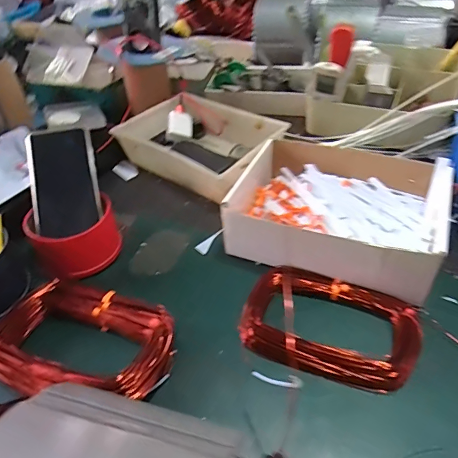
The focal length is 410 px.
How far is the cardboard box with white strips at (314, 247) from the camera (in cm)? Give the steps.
Opposite edges: (221, 207), (449, 235)
Real span: about 28.7 cm
Apparent span = sqrt((449 - 221)^2 + (235 - 207)^2) = 230 px
Depth = focal length * real span / apparent span = 410 * 28.7 / 230 = 51.2 cm
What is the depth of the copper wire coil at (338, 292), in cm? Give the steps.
Opposite edges: (244, 303), (418, 358)
Real span: about 19.0 cm
Apparent span = sqrt((418 - 244)^2 + (358 - 303)^2) = 182 px
Depth = focal length * real span / apparent span = 410 * 19.0 / 182 = 42.8 cm
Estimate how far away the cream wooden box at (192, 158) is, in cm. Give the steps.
Opposite edges: (110, 133), (288, 125)
Real span: about 29.2 cm
Apparent span = sqrt((288 - 110)^2 + (133 - 125)^2) = 178 px
Depth = focal length * real span / apparent span = 410 * 29.2 / 178 = 67.3 cm
